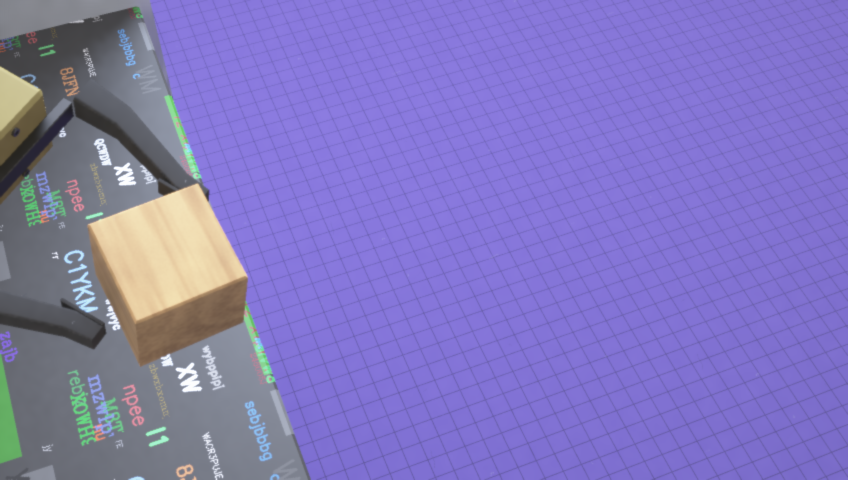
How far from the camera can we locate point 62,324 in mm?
525

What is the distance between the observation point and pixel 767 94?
1778 millimetres

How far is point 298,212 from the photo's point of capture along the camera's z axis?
162.3 centimetres

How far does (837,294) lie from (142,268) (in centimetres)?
125.8

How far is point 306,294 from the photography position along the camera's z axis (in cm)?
154.0

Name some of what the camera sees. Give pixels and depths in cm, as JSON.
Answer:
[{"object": "cube", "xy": [168, 273], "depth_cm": 52.3}]

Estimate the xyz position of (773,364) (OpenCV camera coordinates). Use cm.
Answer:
(46.8, 16.7, 148.9)

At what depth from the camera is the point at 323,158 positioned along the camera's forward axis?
168.4 centimetres

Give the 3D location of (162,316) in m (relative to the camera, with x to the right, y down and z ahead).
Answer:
(-0.122, 0.036, 0.517)

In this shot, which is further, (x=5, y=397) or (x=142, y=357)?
(x=5, y=397)

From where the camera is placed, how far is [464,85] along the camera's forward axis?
177.8 centimetres

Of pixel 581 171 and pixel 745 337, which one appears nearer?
pixel 745 337

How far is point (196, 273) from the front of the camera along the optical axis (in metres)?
0.526

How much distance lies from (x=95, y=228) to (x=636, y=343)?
3.554 ft

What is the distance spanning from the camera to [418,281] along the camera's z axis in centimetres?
155.6

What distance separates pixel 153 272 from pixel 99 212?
1.030 feet

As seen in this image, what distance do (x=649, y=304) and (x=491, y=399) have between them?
27.0cm

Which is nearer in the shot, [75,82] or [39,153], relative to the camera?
[39,153]
